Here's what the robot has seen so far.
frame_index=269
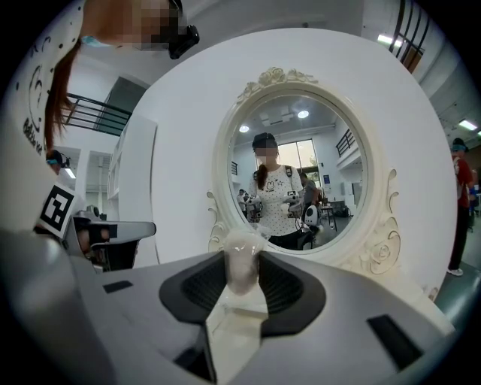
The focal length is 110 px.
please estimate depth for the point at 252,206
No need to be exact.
About 37 centimetres
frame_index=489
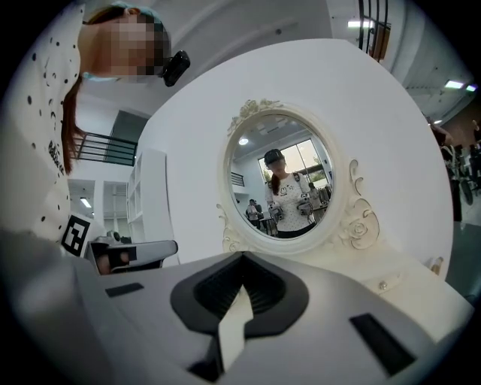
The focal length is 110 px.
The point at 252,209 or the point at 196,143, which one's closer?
The point at 252,209
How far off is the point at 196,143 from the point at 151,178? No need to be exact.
About 57 centimetres
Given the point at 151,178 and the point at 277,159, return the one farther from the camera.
The point at 151,178
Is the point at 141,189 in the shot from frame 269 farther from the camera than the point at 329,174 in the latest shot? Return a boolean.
True
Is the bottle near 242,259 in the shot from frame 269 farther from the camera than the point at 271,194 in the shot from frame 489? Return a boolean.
False
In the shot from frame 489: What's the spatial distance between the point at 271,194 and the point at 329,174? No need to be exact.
About 24 centimetres
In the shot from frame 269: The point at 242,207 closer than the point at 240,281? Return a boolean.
False
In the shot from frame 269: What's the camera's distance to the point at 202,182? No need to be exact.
About 50 centimetres
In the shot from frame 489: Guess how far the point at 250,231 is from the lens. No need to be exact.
About 47 centimetres
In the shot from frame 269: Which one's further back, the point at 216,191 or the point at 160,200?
The point at 160,200
